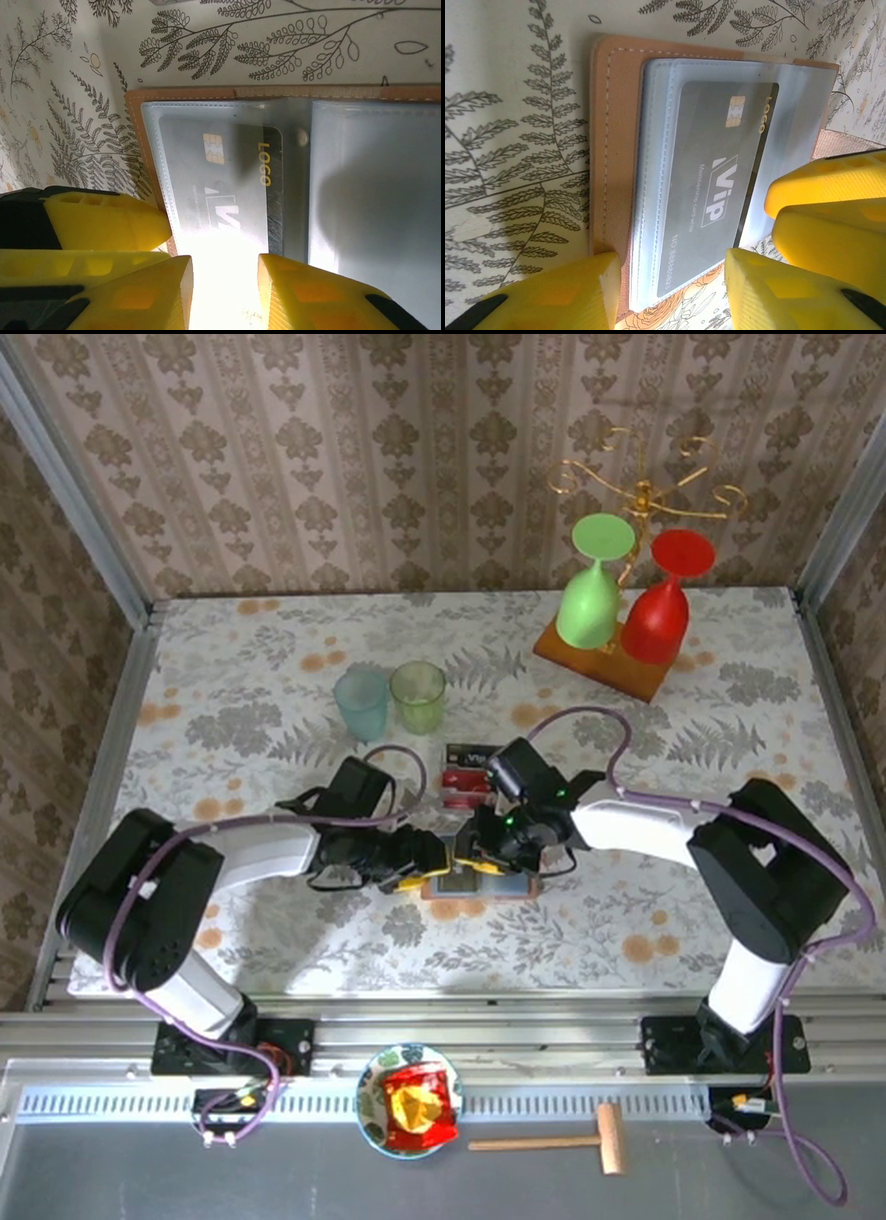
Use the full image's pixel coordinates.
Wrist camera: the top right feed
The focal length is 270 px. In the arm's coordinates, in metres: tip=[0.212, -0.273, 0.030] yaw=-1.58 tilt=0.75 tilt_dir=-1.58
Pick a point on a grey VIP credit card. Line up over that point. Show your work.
Grey VIP credit card: pixel (721, 171)
Spot straight below the gripper: (659, 252)
Error right in the image ≈ 0.030 m
Error up in the image ≈ 0.023 m
Image right, in the arm's axes = (cos(yaw), sin(yaw)) = (cos(-1.58), sin(-1.58)) = (-0.009, -1.000)
Image up, in the arm's axes = (-sin(yaw), cos(yaw)) = (1.000, -0.009)
Move = error right × image right + error up × image up = 0.030 × (-0.009, -1.000) + 0.023 × (1.000, -0.009) = (0.023, -0.030) m
Goal = tip + move = (0.212, -0.273) + (0.023, -0.030) = (0.235, -0.303) m
Length of the move = √(0.023² + (-0.030)²) = 0.038 m
Lined up already (within 0.02 m)? 0.038 ≥ 0.02, so no
